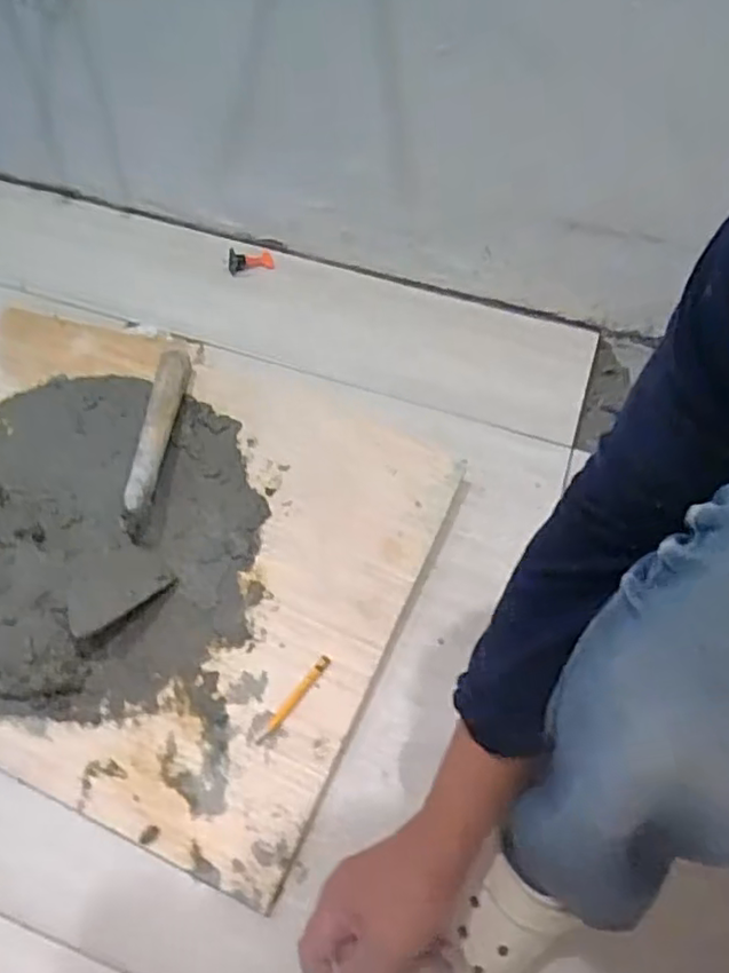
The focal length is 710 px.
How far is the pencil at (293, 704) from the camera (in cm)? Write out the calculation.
Edges: (328, 656), (258, 743)
Physical size across the line of sight ≈ 9.5 cm
Apparent size = sqrt((328 - 258)^2 + (743 - 656)^2) = 112 px
Distance = focal length * physical size / apparent size = 710 * 9.5 / 112 = 60.2 cm
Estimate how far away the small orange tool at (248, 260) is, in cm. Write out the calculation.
Edges: (228, 263), (274, 263)
Physical size across the line of sight ≈ 6.3 cm
Apparent size = 274 - 228 = 46 px
Distance = focal length * physical size / apparent size = 710 * 6.3 / 46 = 97.2 cm
